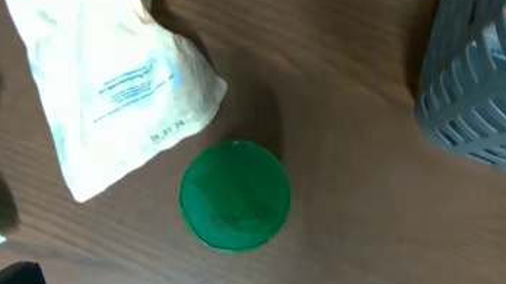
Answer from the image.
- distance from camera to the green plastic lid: 27.7 cm
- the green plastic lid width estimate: 6.2 cm
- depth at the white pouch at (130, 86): 32.9 cm
